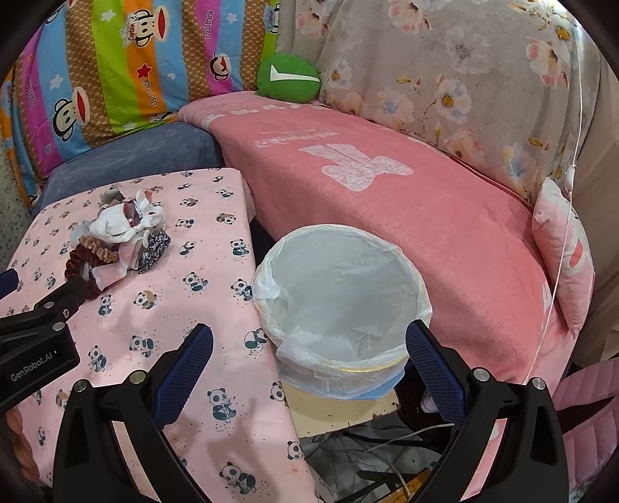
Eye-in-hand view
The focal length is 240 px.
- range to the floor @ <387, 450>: 719 millimetres
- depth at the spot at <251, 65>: 929 millimetres
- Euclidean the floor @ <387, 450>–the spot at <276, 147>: 1146 millimetres
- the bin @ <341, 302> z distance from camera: 493 millimetres
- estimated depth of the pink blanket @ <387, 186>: 488 millimetres
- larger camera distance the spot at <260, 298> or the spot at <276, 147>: The spot at <276, 147>
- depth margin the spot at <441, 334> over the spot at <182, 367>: 273 millimetres
